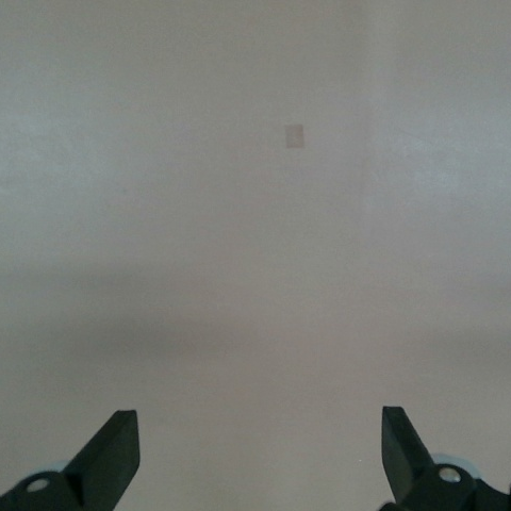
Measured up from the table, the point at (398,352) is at 0.0 cm.
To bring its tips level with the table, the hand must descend 39.9 cm.
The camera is 55.3 cm above the table.
